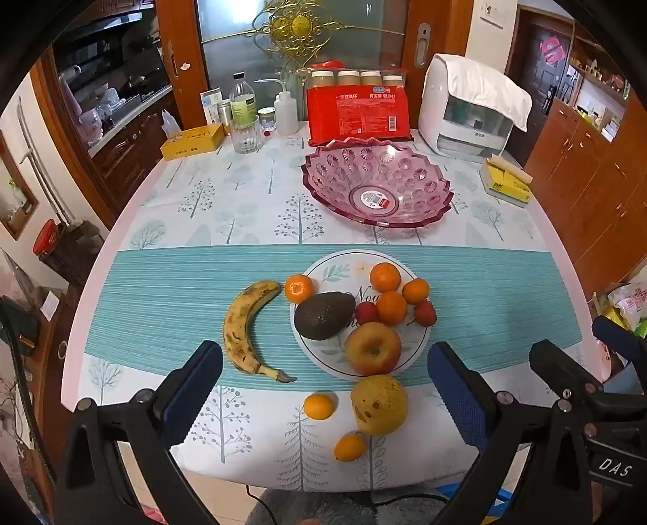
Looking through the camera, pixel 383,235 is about 17 inches away.
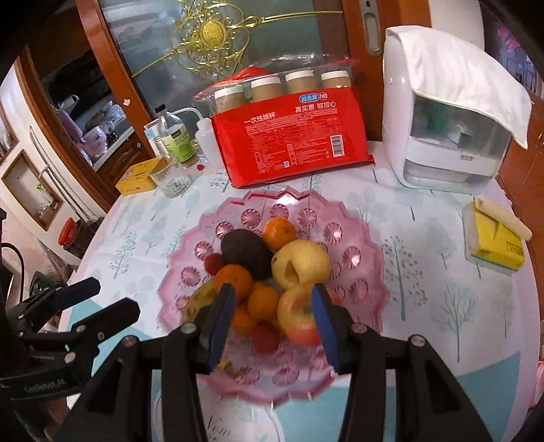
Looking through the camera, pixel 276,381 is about 7 inches away.
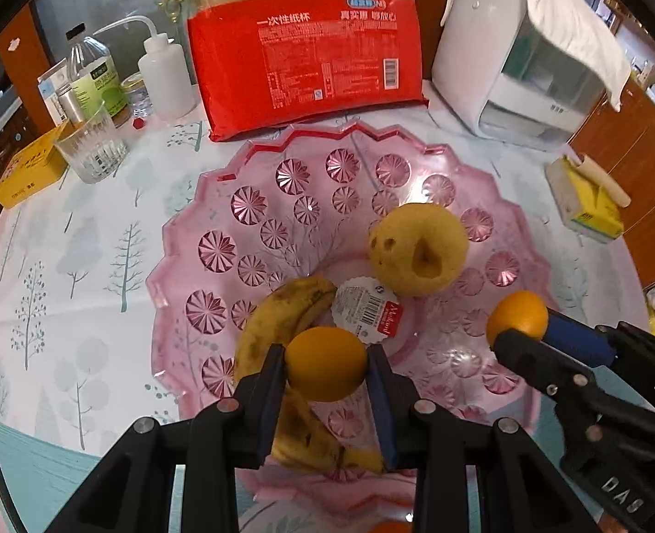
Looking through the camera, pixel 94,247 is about 9 inches away.
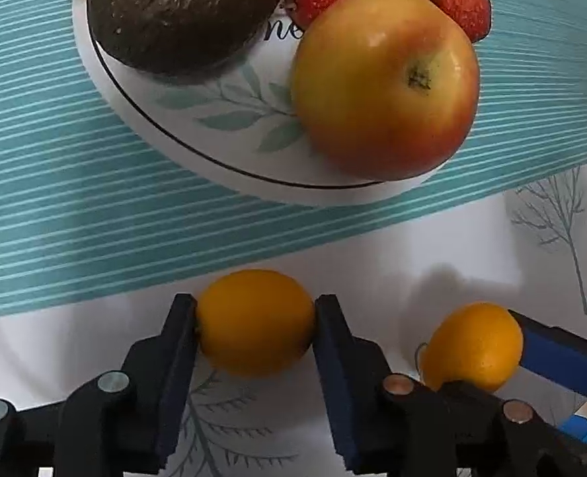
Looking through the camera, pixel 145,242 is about 5 inches away.
